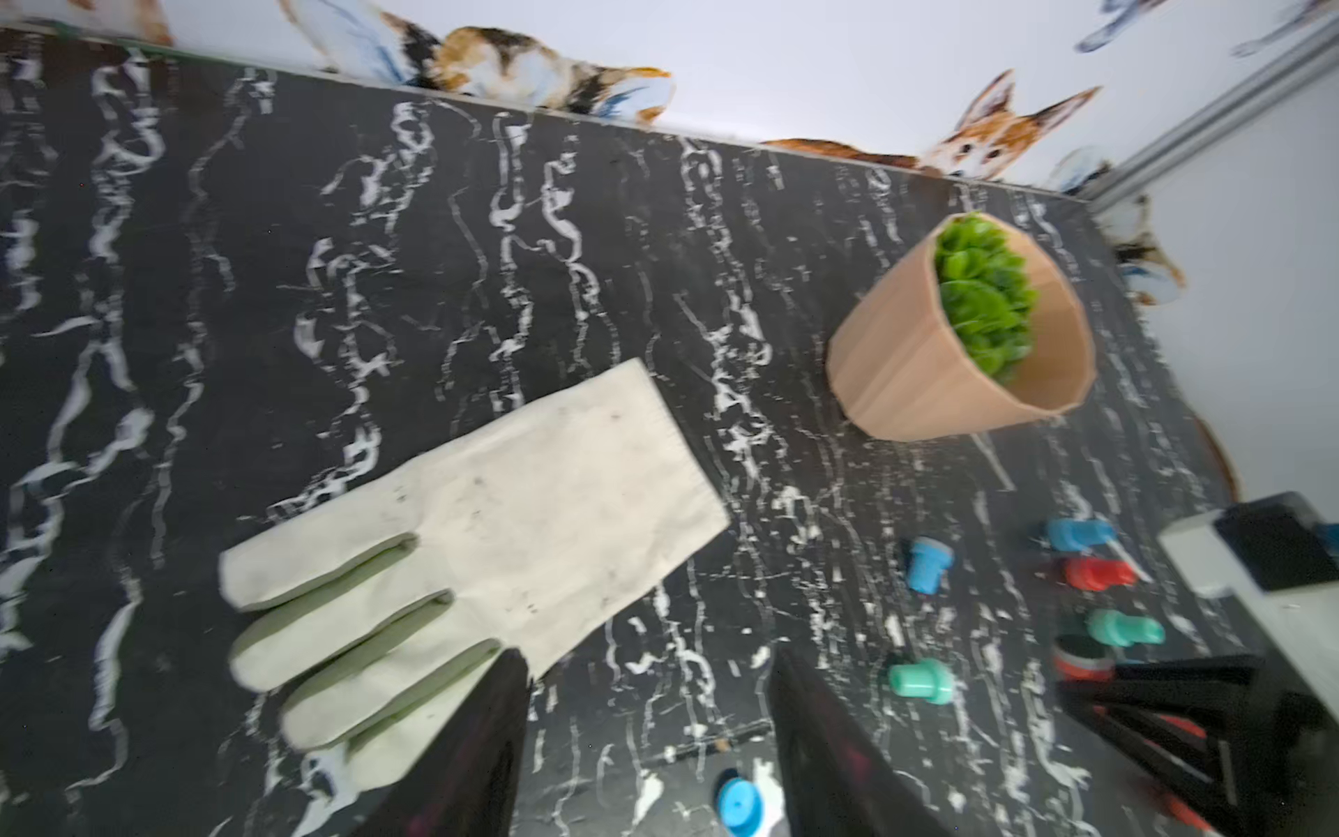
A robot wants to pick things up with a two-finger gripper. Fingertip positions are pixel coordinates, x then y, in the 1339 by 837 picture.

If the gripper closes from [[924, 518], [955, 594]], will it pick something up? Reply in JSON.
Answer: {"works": false, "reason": "slips"}

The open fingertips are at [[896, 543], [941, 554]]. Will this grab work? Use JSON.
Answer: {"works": true}

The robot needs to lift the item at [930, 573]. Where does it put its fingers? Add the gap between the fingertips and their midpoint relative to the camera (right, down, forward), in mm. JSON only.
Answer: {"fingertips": [[903, 526], [935, 605]], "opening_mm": 57, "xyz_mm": [203, 112, 359]}

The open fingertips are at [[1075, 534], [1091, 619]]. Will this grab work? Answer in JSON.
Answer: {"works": false, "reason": "blocked"}

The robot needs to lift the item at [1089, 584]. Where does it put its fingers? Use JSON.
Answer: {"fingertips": [[1075, 601], [1093, 548]]}

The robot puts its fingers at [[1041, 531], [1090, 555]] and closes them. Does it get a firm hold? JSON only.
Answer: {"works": false, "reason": "blocked"}

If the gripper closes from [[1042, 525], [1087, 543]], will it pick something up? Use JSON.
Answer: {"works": true}

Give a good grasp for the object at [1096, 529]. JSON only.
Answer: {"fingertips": [[1059, 564], [1063, 504]]}

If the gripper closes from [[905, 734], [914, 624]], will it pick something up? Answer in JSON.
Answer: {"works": true}

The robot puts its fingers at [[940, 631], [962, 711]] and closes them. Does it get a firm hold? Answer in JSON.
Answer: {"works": false, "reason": "misses"}

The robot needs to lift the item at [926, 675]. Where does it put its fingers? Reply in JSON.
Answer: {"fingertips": [[905, 640], [914, 717]]}

